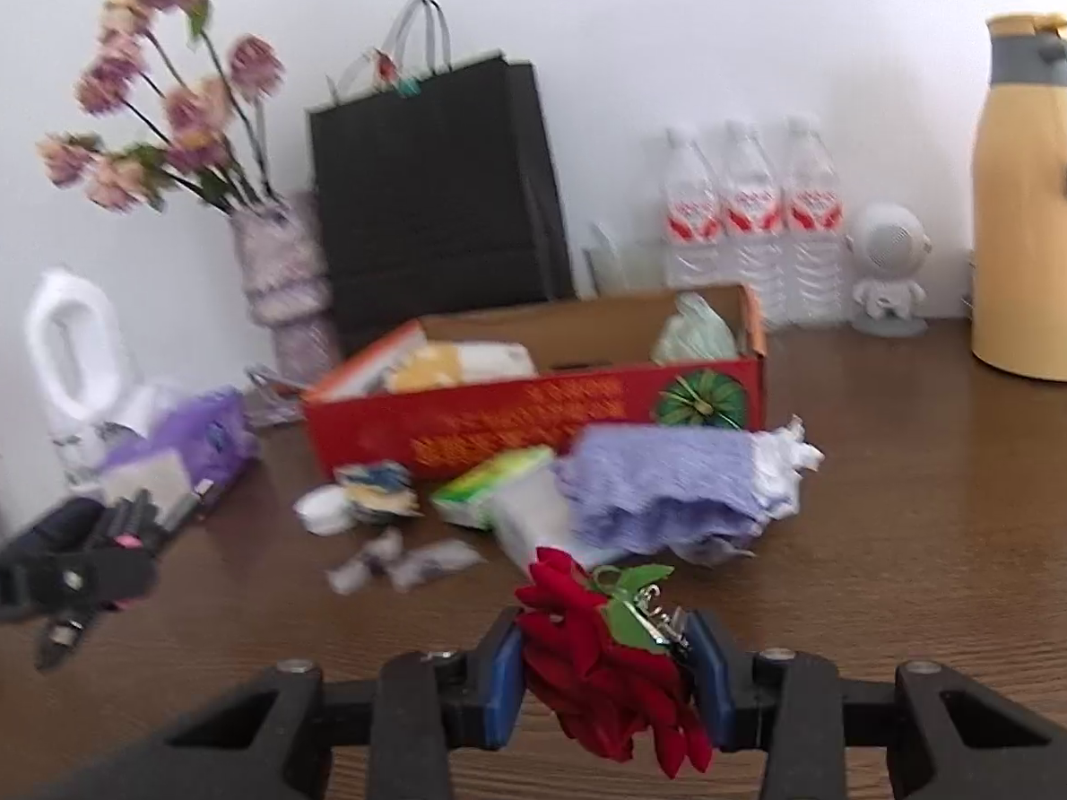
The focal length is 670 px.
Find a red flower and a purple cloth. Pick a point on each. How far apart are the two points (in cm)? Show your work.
Red flower: pixel (604, 691), depth ≈ 12.1 cm
Purple cloth: pixel (639, 489), depth ≈ 29.2 cm
Difference across the image ≈ 3.5 cm
Depth difference = 29.2 - 12.1 = 17.1 cm
Distance = sqrt(difference across the image^2 + depth difference^2) = sqrt(3.5^2 + 17.1^2) = 17.5 cm
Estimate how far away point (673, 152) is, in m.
0.633
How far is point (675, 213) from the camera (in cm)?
64.1
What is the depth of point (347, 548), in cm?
39.8
